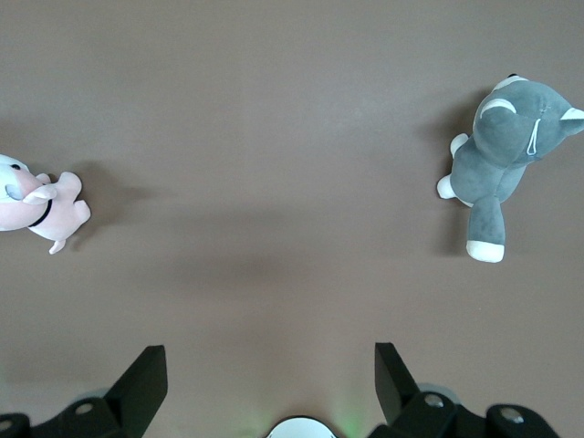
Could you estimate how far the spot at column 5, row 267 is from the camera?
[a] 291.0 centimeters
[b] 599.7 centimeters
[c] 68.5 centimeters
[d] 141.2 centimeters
[c] 68.5 centimeters
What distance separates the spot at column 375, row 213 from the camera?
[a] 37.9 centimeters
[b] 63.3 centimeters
[b] 63.3 centimeters
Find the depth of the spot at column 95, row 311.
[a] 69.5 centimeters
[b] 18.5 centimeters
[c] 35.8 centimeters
[a] 69.5 centimeters
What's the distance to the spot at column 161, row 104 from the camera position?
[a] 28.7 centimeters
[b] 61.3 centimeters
[b] 61.3 centimeters
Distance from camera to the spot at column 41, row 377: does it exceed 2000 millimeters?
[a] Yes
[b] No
[b] No
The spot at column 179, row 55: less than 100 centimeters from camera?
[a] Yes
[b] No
[a] Yes
